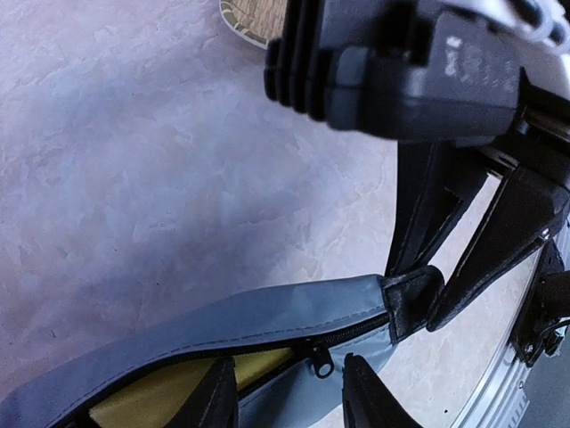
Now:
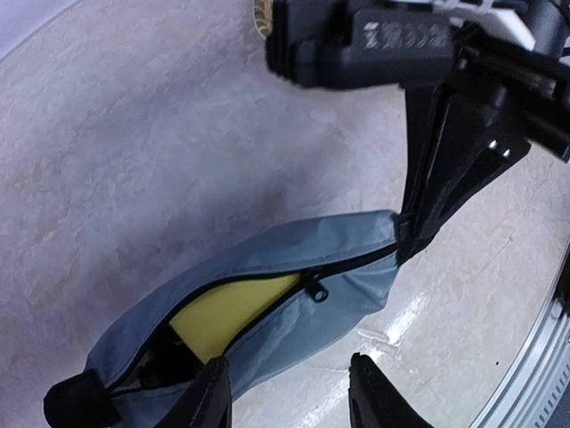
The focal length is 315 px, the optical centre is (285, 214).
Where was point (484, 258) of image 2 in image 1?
hidden
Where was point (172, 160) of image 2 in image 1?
[96, 147]
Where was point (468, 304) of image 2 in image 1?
[419, 348]
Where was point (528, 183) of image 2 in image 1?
hidden
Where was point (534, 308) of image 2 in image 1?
[488, 353]
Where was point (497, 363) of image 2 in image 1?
[446, 411]
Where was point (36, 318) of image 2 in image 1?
out of view
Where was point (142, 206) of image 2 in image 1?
[54, 198]
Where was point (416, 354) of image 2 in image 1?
hidden
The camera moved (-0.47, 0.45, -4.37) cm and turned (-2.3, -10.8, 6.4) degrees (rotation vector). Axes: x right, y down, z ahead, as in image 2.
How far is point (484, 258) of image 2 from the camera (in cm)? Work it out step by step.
Same point in image 1: hidden, so can't triangulate
Depth: about 27.8 cm
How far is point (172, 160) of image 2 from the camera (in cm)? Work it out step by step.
Same point in image 1: (96, 147)
Lens distortion: too large to triangulate
Depth: about 26.3 cm
